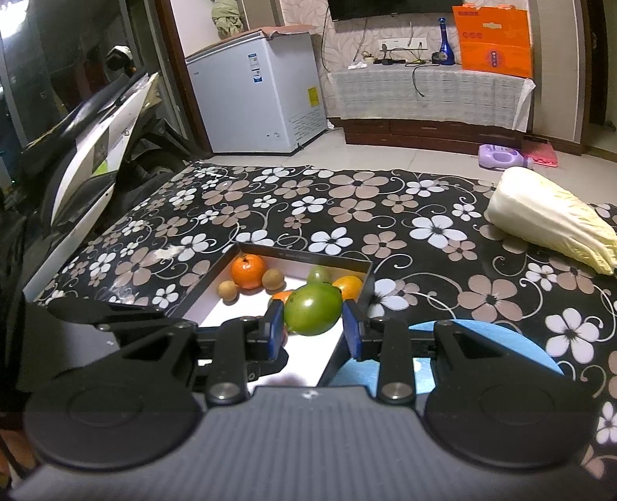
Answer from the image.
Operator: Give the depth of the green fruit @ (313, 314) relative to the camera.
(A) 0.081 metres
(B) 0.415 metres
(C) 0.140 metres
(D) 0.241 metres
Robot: C
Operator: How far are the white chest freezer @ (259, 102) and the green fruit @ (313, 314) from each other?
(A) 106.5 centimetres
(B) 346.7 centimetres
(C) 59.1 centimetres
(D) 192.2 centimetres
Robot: D
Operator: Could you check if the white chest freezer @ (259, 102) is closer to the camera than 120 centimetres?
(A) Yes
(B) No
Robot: B
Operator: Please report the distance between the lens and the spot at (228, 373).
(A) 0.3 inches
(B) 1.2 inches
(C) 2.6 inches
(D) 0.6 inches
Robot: C
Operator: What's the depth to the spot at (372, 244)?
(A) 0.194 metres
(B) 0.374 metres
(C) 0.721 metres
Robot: B
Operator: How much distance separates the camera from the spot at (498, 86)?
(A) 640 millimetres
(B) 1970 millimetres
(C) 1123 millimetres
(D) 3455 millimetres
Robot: C
